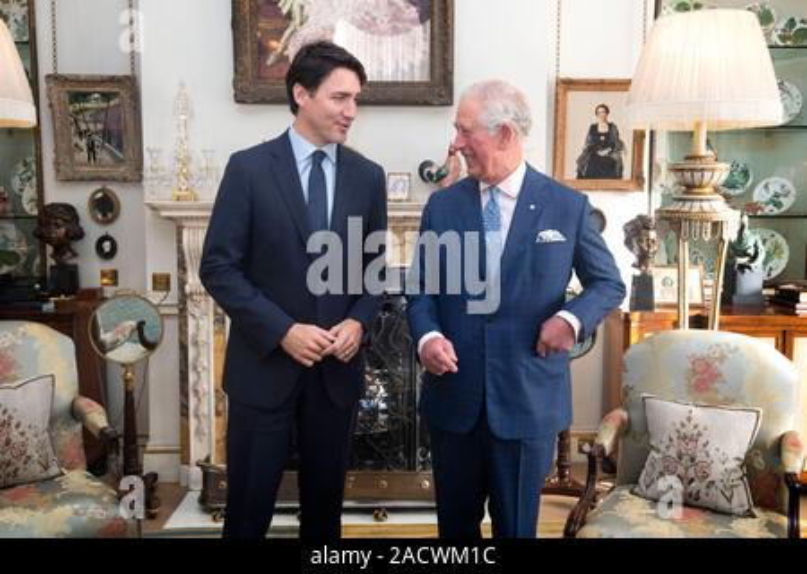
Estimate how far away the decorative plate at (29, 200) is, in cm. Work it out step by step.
Opposite edges: (30, 181), (30, 215)
True span ≈ 15.1 cm
Span in pixels = 215 - 181 = 34 px
Focal length ≈ 780 px
Depth = focal length * true span / span in pixels = 780 * 15.1 / 34 = 346.4 cm
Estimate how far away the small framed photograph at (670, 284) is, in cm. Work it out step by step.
Opposite edges: (653, 286), (703, 286)
True span ≈ 21.4 cm
Span in pixels = 703 - 653 = 50 px
Depth = focal length * true span / span in pixels = 780 * 21.4 / 50 = 333.8 cm
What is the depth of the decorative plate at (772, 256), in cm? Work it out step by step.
Opposite edges: (763, 227), (773, 278)
True span ≈ 23.9 cm
Span in pixels = sqrt((773 - 763)^2 + (278 - 227)^2) = 52 px
Depth = focal length * true span / span in pixels = 780 * 23.9 / 52 = 358.5 cm
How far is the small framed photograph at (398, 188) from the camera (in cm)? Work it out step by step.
Opposite edges: (398, 172), (398, 201)
True span ≈ 11.7 cm
Span in pixels = 201 - 172 = 29 px
Depth = focal length * true span / span in pixels = 780 * 11.7 / 29 = 314.7 cm
